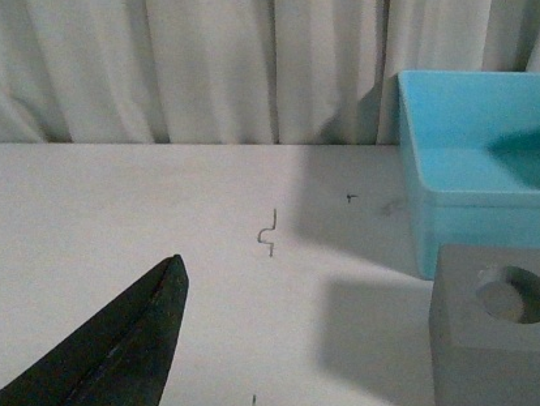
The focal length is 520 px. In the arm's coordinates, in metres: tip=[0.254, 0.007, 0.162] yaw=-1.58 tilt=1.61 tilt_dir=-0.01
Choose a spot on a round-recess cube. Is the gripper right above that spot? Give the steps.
Round-recess cube: at (514, 349)
Going straight down, the gripper lands: below the picture
Gap right in the picture ~ 0.098 m
Gap up in the picture ~ 0.130 m
Picture right, in the arm's axes = (cos(yaw), sin(yaw)) = (cos(-1.58), sin(-1.58)) = (-0.009, -1.000)
Picture up, in the arm's axes = (-sin(yaw), cos(yaw)) = (1.000, -0.009)
Move = gap right * picture right + gap up * picture up = 0.098 * (-0.009, -1.000) + 0.130 * (1.000, -0.009) = (0.129, -0.099) m
New position = tip + move = (0.254, 0.007) + (0.129, -0.099) = (0.383, -0.092) m
Distance to move = sqrt(0.129**2 + (-0.099)**2) = 0.163 m
Lined up (within 0.02 m)? 0.163 >= 0.02, so no
